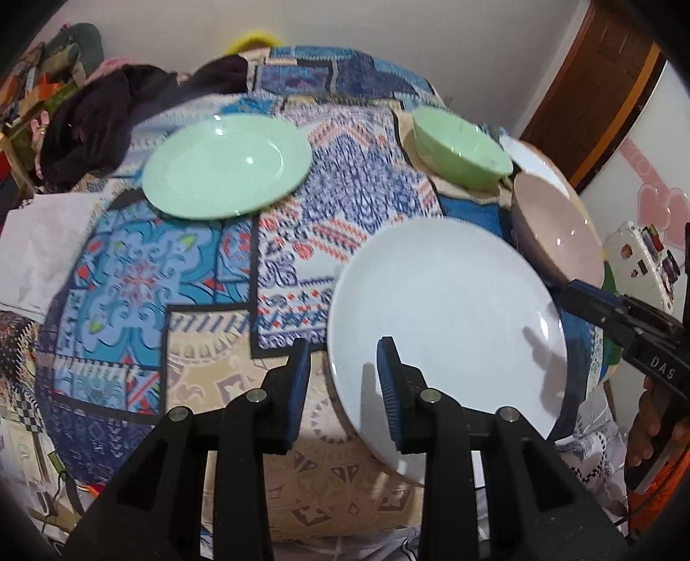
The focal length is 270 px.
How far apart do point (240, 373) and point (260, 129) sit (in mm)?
258

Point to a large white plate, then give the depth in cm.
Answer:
(449, 319), 16.3 cm

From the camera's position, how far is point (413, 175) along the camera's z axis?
0.234m

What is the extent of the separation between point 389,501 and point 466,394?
0.079 m

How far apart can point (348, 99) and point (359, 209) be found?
288 mm

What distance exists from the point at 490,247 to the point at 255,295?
0.177 m

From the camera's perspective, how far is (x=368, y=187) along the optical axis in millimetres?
217

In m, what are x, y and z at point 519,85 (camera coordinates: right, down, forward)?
(1.275, -1.426, 1.233)

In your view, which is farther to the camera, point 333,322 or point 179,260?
point 179,260

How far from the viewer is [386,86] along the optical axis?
468 mm

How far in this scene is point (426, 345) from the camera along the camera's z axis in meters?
0.152

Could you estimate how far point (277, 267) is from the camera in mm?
179

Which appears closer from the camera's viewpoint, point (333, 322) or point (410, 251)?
point (333, 322)

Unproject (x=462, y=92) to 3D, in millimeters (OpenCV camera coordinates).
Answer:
(778, -1245, 1316)

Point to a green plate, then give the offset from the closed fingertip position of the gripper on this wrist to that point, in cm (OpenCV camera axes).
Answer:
[227, 166], offset (-11.7, -14.6, 9.6)

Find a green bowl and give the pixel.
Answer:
(459, 149)

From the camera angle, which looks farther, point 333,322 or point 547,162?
point 547,162

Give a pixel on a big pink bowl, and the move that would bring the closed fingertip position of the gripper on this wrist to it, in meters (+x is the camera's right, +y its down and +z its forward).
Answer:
(556, 229), offset (0.255, -0.095, 0.110)

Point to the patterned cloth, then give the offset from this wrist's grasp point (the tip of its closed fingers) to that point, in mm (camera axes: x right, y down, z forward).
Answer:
(207,302), offset (-92, -19, 30)

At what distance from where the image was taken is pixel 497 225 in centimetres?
22.9

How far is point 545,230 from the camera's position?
0.247 meters

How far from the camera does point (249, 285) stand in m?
0.172
